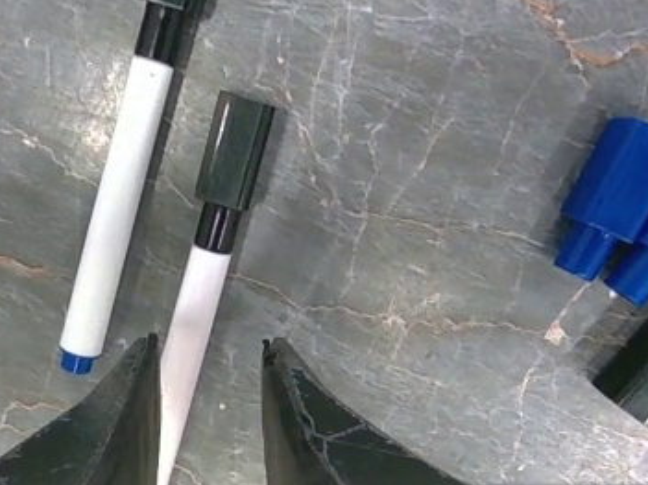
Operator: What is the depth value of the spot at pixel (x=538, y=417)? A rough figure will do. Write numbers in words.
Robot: seventeen centimetres
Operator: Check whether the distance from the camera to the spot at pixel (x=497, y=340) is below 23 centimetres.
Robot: yep
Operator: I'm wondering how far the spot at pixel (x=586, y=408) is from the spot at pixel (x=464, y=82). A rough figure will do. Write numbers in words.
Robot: eight centimetres
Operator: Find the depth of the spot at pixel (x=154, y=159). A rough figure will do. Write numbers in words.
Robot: sixteen centimetres
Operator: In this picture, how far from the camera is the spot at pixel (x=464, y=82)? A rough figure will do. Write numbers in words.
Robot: sixteen centimetres
